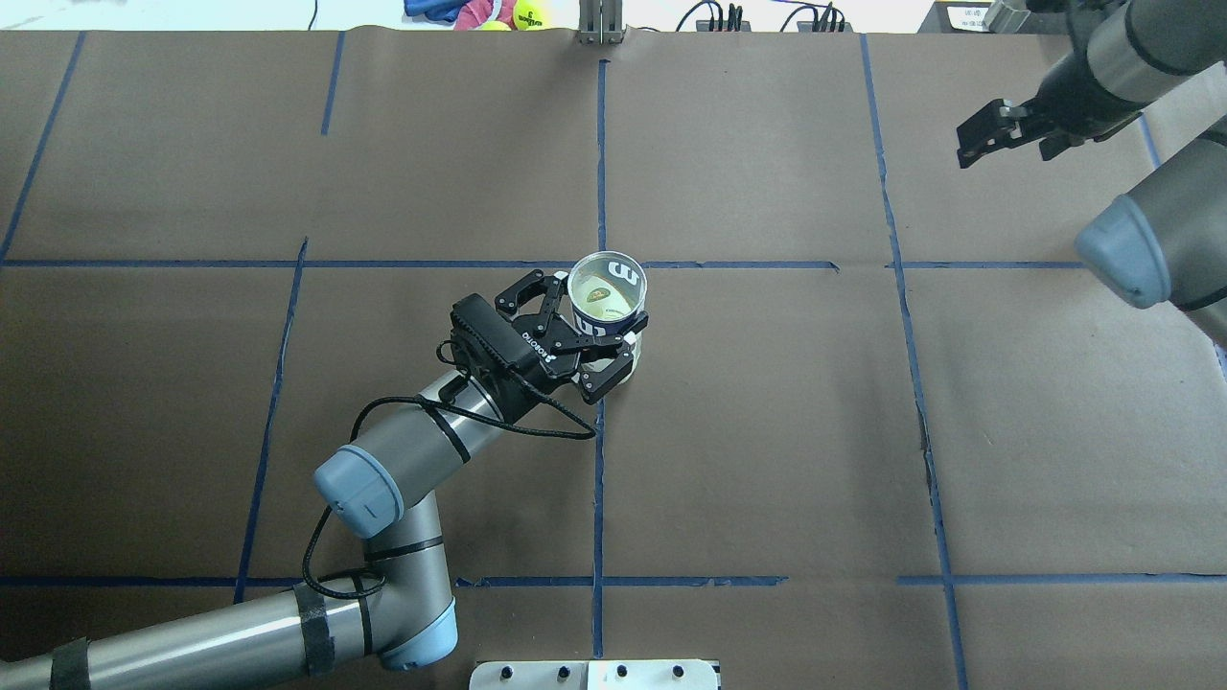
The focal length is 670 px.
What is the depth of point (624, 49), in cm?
102.4
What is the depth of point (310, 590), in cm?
60.0
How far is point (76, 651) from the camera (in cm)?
51.6
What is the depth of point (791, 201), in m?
0.94
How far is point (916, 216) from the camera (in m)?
0.93
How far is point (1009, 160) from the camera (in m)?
0.97
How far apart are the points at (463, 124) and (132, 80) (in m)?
0.50
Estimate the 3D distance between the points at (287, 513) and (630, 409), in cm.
42.0
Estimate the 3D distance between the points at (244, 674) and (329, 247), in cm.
53.7
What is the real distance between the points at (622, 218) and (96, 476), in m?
0.72
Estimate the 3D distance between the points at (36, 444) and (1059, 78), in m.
1.15
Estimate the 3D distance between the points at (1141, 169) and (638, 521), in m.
0.88
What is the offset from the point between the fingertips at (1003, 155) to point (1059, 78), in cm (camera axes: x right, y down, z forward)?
-3.0, -2.8, -13.6
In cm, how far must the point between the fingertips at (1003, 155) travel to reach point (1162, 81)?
20.6
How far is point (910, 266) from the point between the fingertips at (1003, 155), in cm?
20.8
